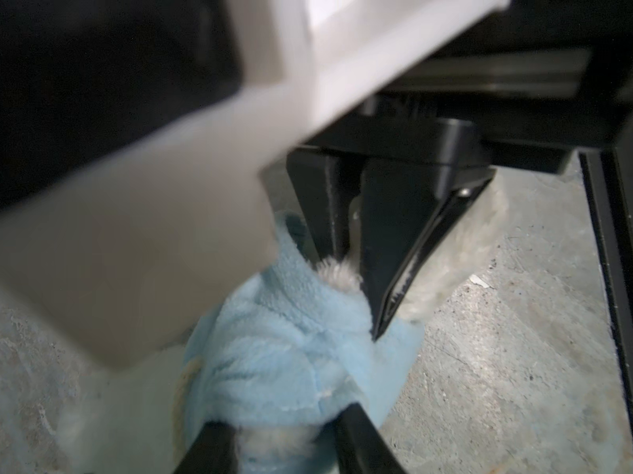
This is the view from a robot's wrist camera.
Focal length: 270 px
<question>Is the separation between the surface at (345, 242) and the camera under 5.1 centimeters? (Y/N)</question>
<answer>N</answer>
<question>Please give distance of the surface at (482, 275) from the surface at (552, 451). In centimetres, please.</question>
<answer>approx. 12.7 centimeters</answer>
<question>What is the Euclidean distance between the surface at (551, 297) and the surface at (46, 362) in centimetres?</question>
<answer>approx. 46.3 centimeters</answer>
<question>Is distance camera to the surface at (513, 275) smaller than 40 centimeters? (Y/N)</question>
<answer>Y</answer>
<question>What depth would a depth sensor at the camera report for the surface at (433, 440) in centimetres?</question>
<answer>approx. 21.6 centimeters</answer>
<question>How long would a straight line from the surface at (513, 275) to the surface at (345, 242) be in centimetres?</question>
<answer>approx. 18.8 centimeters</answer>
